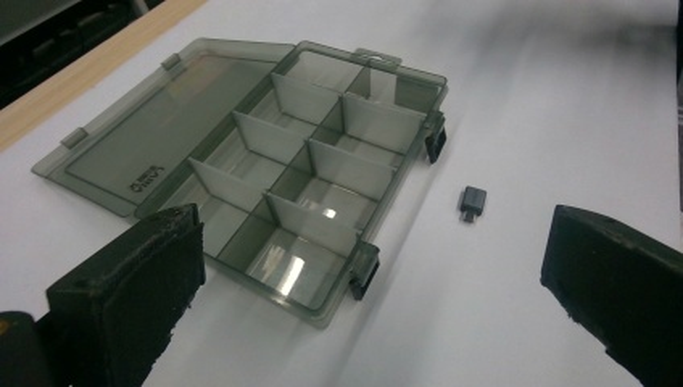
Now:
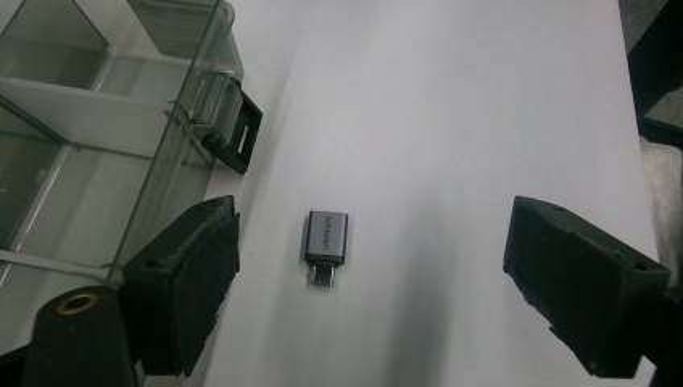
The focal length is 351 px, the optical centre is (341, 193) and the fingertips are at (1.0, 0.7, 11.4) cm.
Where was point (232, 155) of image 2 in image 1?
[434, 151]
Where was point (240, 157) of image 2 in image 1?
[435, 154]
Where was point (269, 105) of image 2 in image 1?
[449, 136]
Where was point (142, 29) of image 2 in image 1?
[393, 91]
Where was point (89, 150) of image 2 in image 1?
[354, 139]
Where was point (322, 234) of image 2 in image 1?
[473, 196]
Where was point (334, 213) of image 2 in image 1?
[479, 189]
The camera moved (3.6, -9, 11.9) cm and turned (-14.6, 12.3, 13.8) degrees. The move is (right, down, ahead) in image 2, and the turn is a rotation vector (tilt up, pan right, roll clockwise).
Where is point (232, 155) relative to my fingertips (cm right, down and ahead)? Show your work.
In image 1: (434, 151)
Lens distortion: small
With the camera's turn undone = (434, 151) rotated by (14.6, -12.3, -13.8) degrees = (336, 45)
Shift in y = 45 - 155 = -110 px
Pixels from centre = 45 - 193 = -148 px
Depth = (focal length · move down - pixels from centre · move ahead) / shift = (351 · (-9) - (-148) · 11.9) / (-110) = (-3159 - (-1761.2)) / (-110) = -1397.8 / (-110) = 12.7 cm
Right of the camera = (x - centre x) · depth / focal length = (232 - 341) · 12.7 / 351 = -3.9 cm
Down from the camera = (y - centre y) · depth / focal length = (155 - 193) · 12.7 / 351 = -1.4 cm
Offset = (right, down, depth) - fingertips = (-3.9, -1.4, 12.7) - (1.0, 0.7, 11.4) = (-4.9, -2.1, 1.3) cm
If I closed now, would that point be between the fingertips? no
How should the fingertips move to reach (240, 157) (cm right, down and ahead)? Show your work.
In image 1: (435, 154)
Lens distortion: small
With the camera's turn undone = (435, 154) rotated by (14.6, -12.3, -13.8) degrees = (338, 48)
Shift in y = 48 - 157 = -109 px
Pixels from centre = 48 - 193 = -145 px
Depth = (focal length · move down - pixels from centre · move ahead) / shift = (351 · (-9) - (-145) · 11.9) / (-109) = (-3159 - (-1725.5)) / (-109) = -1433.5 / (-109) = 13.2 cm
Right of the camera = (x - centre x) · depth / focal length = (240 - 341) · 13.2 / 351 = -3.8 cm
Down from the camera = (y - centre y) · depth / focal length = (157 - 193) · 13.2 / 351 = -1.4 cm
Offset = (right, down, depth) - fingertips = (-3.8, -1.4, 13.2) - (1.0, 0.7, 11.4) = (-4.8, -2.1, 1.8) cm
If I closed now, would that point be between the fingertips? no
